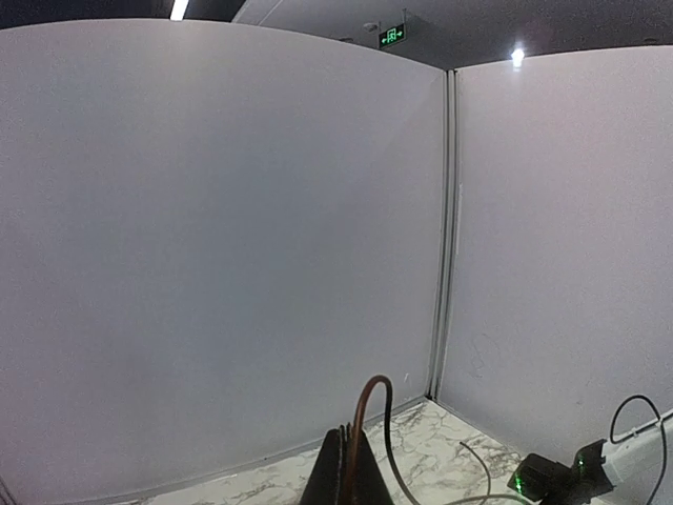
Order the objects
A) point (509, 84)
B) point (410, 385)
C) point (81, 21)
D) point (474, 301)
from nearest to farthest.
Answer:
point (81, 21) < point (509, 84) < point (474, 301) < point (410, 385)

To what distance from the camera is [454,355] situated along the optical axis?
96.7 centimetres

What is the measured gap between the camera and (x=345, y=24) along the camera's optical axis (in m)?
2.465

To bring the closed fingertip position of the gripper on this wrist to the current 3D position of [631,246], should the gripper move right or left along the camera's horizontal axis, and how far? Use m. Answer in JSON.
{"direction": "right", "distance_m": 0.558}

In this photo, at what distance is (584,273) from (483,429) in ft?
1.712

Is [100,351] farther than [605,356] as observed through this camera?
No

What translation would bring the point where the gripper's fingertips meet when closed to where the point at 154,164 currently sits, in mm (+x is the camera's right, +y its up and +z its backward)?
(-323, 215, -441)

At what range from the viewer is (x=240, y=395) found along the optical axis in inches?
27.47

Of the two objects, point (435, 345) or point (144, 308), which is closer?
point (144, 308)

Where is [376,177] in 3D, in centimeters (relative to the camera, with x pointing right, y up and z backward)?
(7.7, 18.5, -78.4)

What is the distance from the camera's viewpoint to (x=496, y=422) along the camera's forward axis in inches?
33.20

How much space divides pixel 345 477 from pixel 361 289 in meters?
0.753

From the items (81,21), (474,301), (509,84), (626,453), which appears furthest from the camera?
(474,301)

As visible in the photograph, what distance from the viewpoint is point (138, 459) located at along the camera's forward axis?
587 millimetres

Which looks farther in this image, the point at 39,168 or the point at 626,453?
the point at 39,168

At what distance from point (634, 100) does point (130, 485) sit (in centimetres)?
131.2

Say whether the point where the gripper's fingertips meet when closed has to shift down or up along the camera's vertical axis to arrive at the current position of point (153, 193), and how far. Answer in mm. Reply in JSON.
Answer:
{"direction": "up", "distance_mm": 167}

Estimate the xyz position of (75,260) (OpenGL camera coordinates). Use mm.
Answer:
(-455, -1, -486)

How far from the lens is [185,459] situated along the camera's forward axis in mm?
647

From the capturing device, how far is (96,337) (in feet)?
1.713

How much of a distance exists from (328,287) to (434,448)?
484 mm

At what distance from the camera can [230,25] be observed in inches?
21.33

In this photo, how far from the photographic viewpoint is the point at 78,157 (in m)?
0.458

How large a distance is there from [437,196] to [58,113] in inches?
34.18

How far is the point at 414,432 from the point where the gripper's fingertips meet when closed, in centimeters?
87.1

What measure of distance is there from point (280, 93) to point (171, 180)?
26.3 cm

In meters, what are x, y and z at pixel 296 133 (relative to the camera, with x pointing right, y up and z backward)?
(-0.092, 0.247, -0.662)
